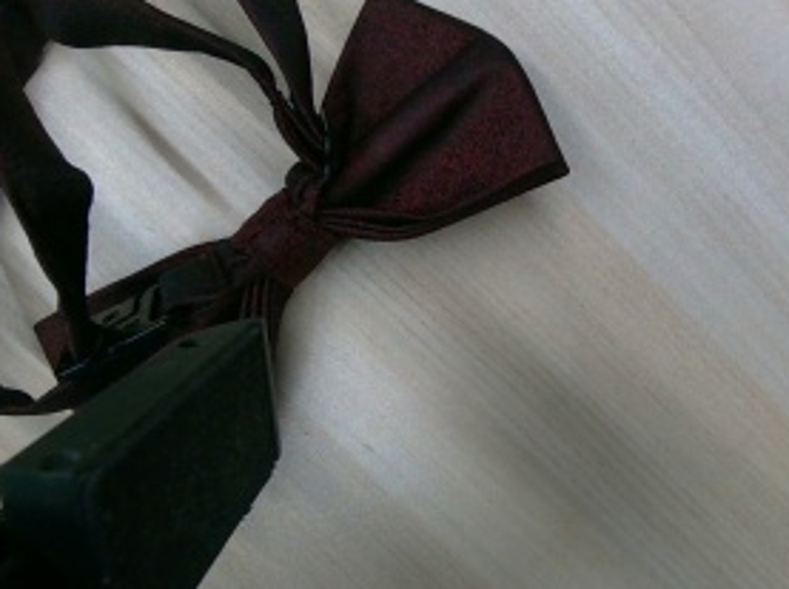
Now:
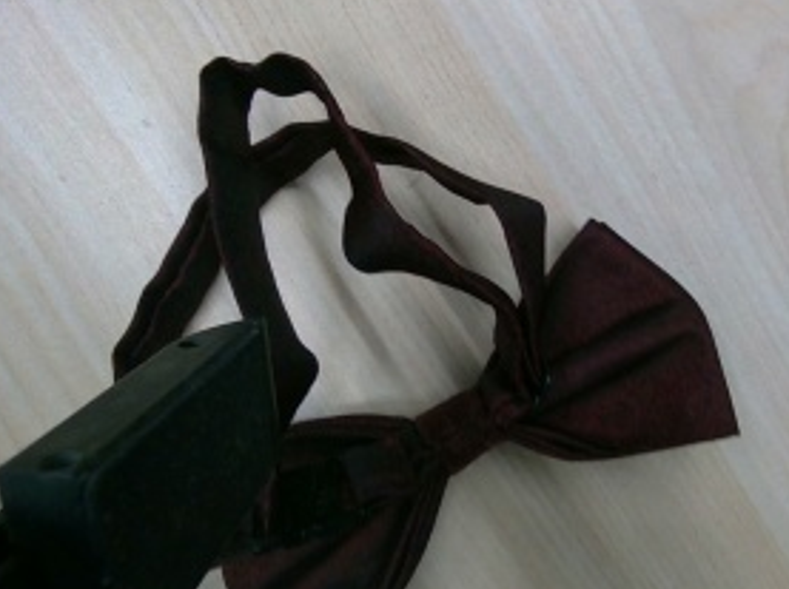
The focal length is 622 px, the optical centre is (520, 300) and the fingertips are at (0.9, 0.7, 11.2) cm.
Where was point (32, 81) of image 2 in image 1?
out of view
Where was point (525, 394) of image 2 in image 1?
[317, 167]
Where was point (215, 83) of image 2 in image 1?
out of view
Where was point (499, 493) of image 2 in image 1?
[356, 301]
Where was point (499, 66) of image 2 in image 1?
out of view
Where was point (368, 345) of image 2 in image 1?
[189, 182]
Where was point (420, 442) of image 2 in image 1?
[231, 249]
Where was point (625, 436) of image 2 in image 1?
[448, 198]
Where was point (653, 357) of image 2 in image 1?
[462, 107]
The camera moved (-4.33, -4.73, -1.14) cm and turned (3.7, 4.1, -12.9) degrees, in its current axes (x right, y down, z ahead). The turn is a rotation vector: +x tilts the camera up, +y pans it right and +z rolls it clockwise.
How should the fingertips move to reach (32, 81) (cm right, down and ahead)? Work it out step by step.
Same point in image 1: out of view, so can't triangulate
Estimated depth ≈ 14.3 cm
Right of the camera = (x - centre x) * depth / focal length = (32 - 520) * 14.3 / 622 = -11.2 cm
Down from the camera = (y - centre y) * depth / focal length = (81 - 300) * 14.3 / 622 = -5.0 cm
From the fingertips = (right, down, depth) - fingertips = (-11.2, -5.0, 14.3) - (0.9, 0.7, 11.2) = (-12.1, -5.7, 3.1) cm
Would closing now pinch that exact spot? no
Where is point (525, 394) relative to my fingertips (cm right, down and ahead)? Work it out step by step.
Same point in image 1: (317, 167)
Lens distortion: small
Corrected for the turn = (317, 167) rotated by (-3.7, -4.1, 12.9) degrees = (301, 158)
Parallax in y = 158 - 394 = -236 px
Pixels from centre = 158 - 300 = -142 px
Depth = (focal length * move down - pixels from centre * move ahead) / parallax = (622 * (-4.73) - (-142) * (-1.14)) / (-236) = (-2942.06 - 161.88) / (-236) = -3103.94 / (-236) = 13.2 cm
Right of the camera = (x - centre x) * depth / focal length = (525 - 520) * 13.2 / 622 = 0.1 cm
Down from the camera = (y - centre y) * depth / focal length = (394 - 300) * 13.2 / 622 = 2.0 cm
From the fingertips = (right, down, depth) - fingertips = (0.1, 2.0, 13.2) - (0.9, 0.7, 11.2) = (-0.8, 1.3, 2.0) cm
Would closing now pinch that exact spot? no
